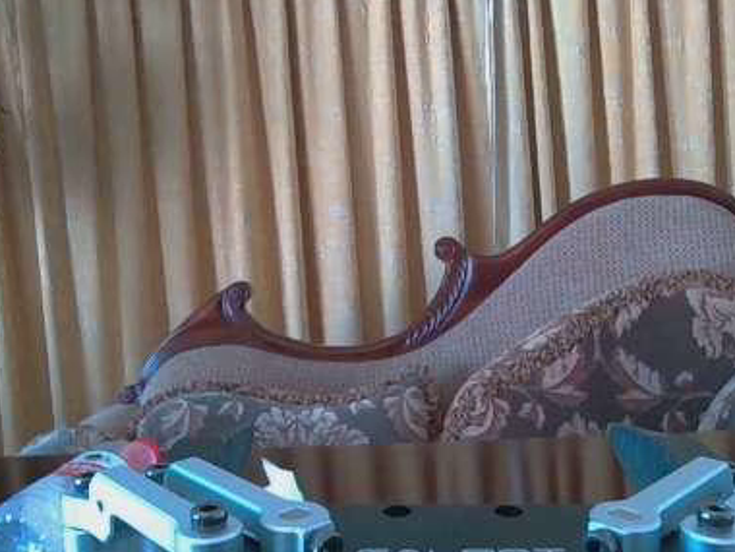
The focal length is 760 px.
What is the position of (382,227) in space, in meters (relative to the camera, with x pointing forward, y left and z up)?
(2.485, -0.051, 0.159)

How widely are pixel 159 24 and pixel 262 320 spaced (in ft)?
3.446

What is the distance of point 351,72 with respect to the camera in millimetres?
2455

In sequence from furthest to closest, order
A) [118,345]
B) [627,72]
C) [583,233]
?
1. [118,345]
2. [627,72]
3. [583,233]

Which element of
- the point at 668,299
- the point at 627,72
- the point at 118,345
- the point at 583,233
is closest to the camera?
the point at 668,299

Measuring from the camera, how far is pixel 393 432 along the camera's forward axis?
169.5 cm

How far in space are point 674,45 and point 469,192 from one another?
79.6 centimetres

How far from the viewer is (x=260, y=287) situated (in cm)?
256.2

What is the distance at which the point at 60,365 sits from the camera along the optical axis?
2669mm

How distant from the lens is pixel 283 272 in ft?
8.371

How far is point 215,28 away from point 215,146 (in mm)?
390

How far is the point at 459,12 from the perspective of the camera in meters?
2.389

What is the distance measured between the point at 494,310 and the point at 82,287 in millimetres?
1523

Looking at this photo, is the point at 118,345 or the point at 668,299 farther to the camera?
the point at 118,345

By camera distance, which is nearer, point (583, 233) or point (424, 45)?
point (583, 233)

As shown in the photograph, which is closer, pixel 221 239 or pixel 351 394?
pixel 351 394

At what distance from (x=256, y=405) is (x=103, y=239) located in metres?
1.172

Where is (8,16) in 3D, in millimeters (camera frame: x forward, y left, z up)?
(2613, 1226, 889)

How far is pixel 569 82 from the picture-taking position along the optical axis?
2.390 metres

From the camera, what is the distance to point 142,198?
2611mm

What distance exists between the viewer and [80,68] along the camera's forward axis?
259.7 centimetres

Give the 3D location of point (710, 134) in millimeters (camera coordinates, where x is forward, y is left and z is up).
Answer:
(2339, -1088, 448)

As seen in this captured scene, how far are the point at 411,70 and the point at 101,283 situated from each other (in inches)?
50.65
